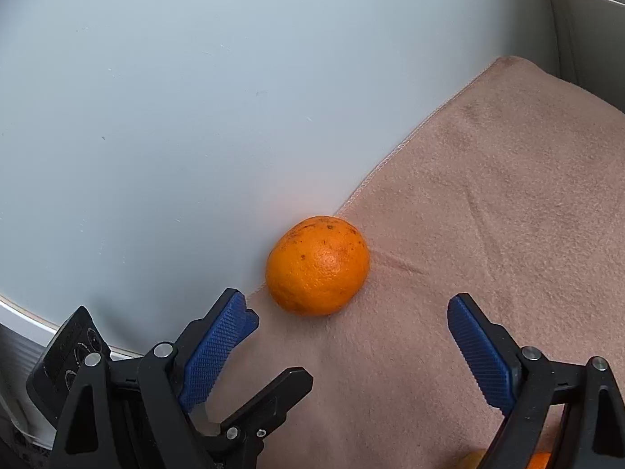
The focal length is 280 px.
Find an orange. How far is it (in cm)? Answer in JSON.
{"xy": [318, 266], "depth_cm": 15.9}
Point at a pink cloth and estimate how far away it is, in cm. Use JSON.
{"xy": [528, 197], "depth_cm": 14.4}
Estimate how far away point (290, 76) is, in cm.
14.1
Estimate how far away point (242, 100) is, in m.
0.14
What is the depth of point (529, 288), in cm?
12.3
